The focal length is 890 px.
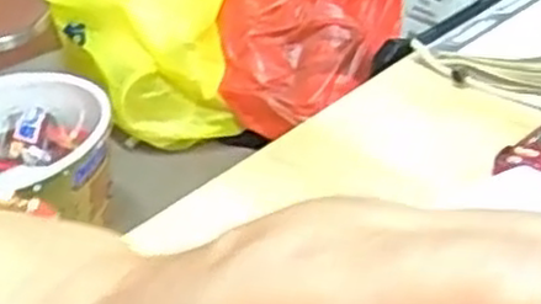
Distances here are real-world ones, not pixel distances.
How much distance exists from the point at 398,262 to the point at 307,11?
61.4 cm

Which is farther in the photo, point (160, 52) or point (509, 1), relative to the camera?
point (160, 52)

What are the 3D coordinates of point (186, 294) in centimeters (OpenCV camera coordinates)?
(-1.4, 2.4, 15.1)

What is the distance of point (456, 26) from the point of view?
19.59 inches

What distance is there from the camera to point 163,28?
0.727 meters

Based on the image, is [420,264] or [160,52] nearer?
[420,264]

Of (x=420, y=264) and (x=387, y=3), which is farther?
(x=387, y=3)

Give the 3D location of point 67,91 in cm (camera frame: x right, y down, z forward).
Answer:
(-14.7, -4.4, 65.9)

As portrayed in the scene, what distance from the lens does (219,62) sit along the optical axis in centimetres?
73.8

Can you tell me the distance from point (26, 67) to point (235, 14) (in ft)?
0.578

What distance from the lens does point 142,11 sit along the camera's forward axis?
726mm

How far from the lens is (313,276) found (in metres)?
0.138

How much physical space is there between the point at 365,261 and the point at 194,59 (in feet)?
1.987

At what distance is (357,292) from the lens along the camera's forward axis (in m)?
0.134

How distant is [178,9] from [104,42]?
7.1 centimetres

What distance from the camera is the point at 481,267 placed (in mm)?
128

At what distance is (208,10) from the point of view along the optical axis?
0.735m

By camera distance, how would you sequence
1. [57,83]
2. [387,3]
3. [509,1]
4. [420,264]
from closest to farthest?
1. [420,264]
2. [509,1]
3. [57,83]
4. [387,3]

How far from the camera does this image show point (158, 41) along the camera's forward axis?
73.1 cm

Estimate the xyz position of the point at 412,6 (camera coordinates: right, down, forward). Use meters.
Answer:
(0.097, -0.099, 0.598)

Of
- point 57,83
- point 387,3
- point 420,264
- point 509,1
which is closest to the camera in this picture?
point 420,264

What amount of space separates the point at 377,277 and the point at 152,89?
0.624m

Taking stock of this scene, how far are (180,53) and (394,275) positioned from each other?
61.1cm
